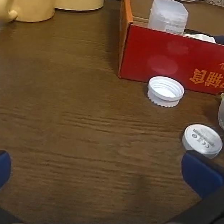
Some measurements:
Operator: Out of the round white disc at pixel (x=202, y=142) and the white ribbed cap at pixel (x=166, y=90), which is closer in?
Options: the round white disc | the white ribbed cap
Robot: the round white disc
Operator: For a two-finger grasp, how wide is the white ribbed cap at pixel (x=166, y=90)?
Options: 21 millimetres | 11 millimetres | 40 millimetres | 6 millimetres
Robot: 40 millimetres
Operator: Camera distance of the brown table at pixel (x=27, y=98)?
Options: 268 millimetres | 448 millimetres | 750 millimetres | 160 millimetres
Robot: 268 millimetres
Operator: Give me the range from the camera to the red cardboard box at pixel (x=206, y=69).
Options: 301 millimetres | 533 millimetres
Robot: 301 millimetres
